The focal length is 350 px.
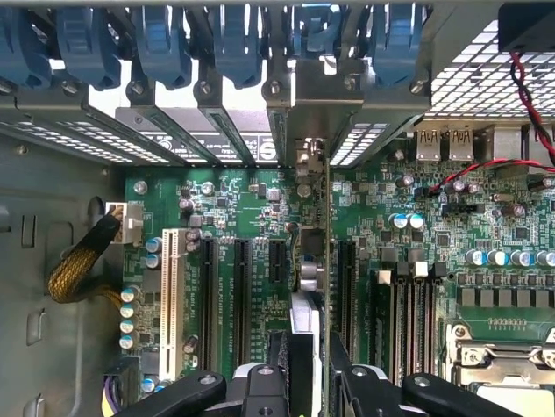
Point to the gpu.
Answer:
[314,262]

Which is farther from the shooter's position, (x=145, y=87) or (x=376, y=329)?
(x=376, y=329)

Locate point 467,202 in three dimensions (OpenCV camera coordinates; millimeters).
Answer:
(113, -4, 204)

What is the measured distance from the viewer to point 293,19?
3.62 inches

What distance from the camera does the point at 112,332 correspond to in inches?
8.25

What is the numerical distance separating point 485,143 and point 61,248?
226mm

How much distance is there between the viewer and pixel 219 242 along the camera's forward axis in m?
0.210

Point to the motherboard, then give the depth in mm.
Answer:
[234, 210], 211 mm

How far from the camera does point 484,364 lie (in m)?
0.196

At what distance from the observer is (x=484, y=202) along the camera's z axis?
20.5 cm

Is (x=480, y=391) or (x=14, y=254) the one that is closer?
(x=14, y=254)

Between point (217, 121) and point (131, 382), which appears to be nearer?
point (217, 121)

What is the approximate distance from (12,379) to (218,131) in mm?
131

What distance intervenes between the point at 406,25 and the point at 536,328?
0.667 ft

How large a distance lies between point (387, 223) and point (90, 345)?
18.4 cm

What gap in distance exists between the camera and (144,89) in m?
0.103

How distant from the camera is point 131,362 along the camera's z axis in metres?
0.201

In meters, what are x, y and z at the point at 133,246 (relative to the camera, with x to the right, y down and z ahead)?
(-0.087, 0.023, 0.207)

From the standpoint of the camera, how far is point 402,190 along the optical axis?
20.7cm
